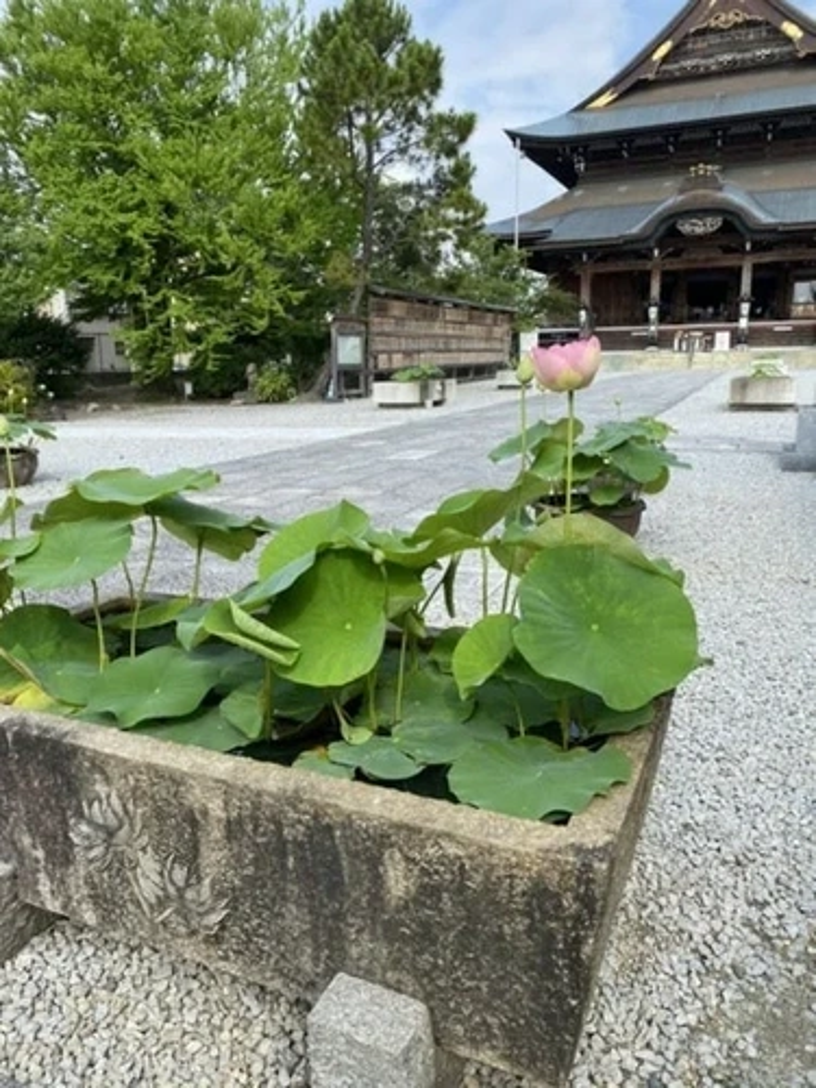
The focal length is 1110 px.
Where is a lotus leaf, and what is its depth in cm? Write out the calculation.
Pixel: (534, 777)
Edges: (449, 780), (629, 773)
Apparent span = sqrt((629 - 449)^2 + (780 - 773)^2) = 180 px
True span ≈ 31.1 cm
Depth = focal length * true span / apparent span = 1110 * 31.1 / 180 = 191.8 cm
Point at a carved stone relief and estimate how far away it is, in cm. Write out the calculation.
Pixel: (144, 864)
Edges: (83, 808), (216, 930)
Apparent span = sqrt((216 - 83)^2 + (930 - 808)^2) = 180 px
True span ≈ 32.4 cm
Depth = focal length * true span / apparent span = 1110 * 32.4 / 180 = 199.8 cm
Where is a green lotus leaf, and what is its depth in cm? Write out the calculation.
Pixel: (606, 625)
Edges: (521, 584), (695, 666)
Apparent span = sqrt((695 - 521)^2 + (666 - 584)^2) = 192 px
True span ≈ 34.4 cm
Depth = focal length * true span / apparent span = 1110 * 34.4 / 192 = 198.9 cm
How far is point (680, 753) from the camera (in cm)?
281.9
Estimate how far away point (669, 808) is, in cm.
257.7
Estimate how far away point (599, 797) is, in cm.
185.3
